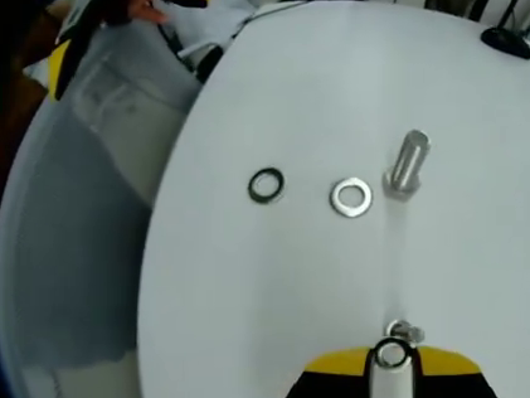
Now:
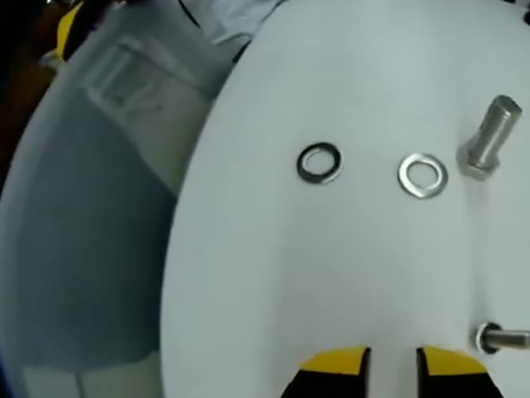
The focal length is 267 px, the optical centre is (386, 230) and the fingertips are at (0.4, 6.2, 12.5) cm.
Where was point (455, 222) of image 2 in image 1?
[376, 238]
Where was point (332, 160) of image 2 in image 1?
[277, 183]
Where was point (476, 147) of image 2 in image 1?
[397, 174]
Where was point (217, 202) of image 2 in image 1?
[184, 218]
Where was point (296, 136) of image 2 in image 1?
[249, 162]
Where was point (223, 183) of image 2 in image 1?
[189, 202]
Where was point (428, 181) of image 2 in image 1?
[356, 203]
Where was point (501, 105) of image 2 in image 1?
[413, 139]
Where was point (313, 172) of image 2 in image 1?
[262, 194]
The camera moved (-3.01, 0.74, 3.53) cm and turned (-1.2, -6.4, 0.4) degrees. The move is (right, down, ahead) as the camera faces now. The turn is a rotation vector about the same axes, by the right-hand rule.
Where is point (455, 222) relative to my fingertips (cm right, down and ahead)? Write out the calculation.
In image 1: (376, 238)
Lens distortion: small
Without the rotation = (376, 238) rotated by (1.2, 6.4, -0.4) degrees = (406, 232)
Disparity in x = 406 − 455 = -49 px
Pixels from centre = 406 − 386 = 20 px
Depth = (focal length × move right − pixels from centre × move ahead) / disparity = (267 × (-3.01) − 20 × 3.53) / (-49) = (-803.67 − 70.6) / (-49) = -874.27 / (-49) = 17.8 cm
Right of the camera = (x − centre x) × depth / focal length = (455 − 386) × 17.8 / 267 = 4.6 cm
Down from the camera = (y − centre y) × depth / focal length = (222 − 230) × 17.8 / 267 = -0.5 cm
From the fingertips = (right, down, depth) − fingertips = (4.6, -0.5, 17.8) − (0.4, 6.2, 12.5) = (4.2, -6.7, 5.3) cm
Would closing now pinch that exact spot? no
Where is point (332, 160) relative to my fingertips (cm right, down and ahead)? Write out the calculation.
In image 1: (277, 183)
Lens distortion: too large to triangulate
Depth ≈ 18.8 cm
Right of the camera ≈ -3.9 cm
Down from the camera ≈ -5.2 cm
From the fingertips = (right, down, depth) − fingertips = (-3.9, -5.2, 18.8) − (0.4, 6.2, 12.5) = (-4.3, -11.4, 6.3) cm
Would closing now pinch that exact spot? no
